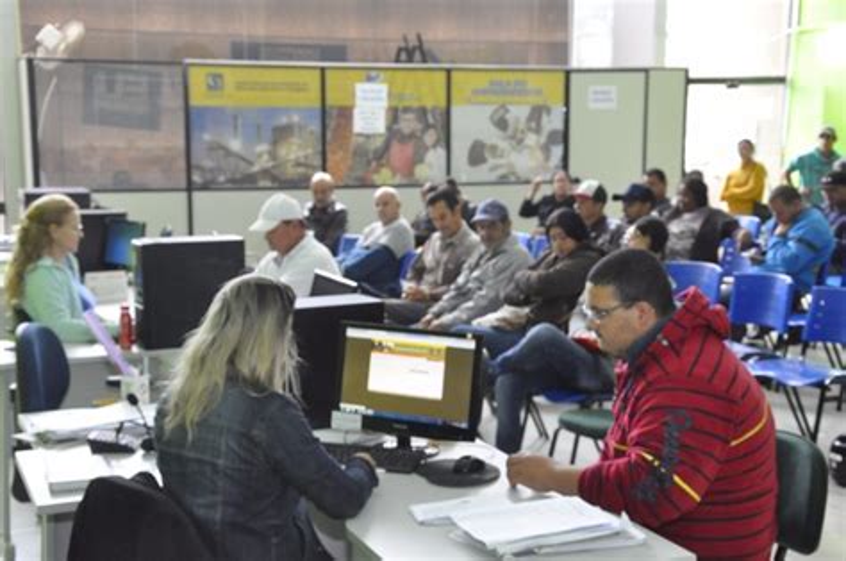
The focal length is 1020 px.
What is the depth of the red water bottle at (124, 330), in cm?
411.7
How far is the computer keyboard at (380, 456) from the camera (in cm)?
289.1
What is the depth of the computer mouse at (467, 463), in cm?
278.1
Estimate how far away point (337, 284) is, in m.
3.848
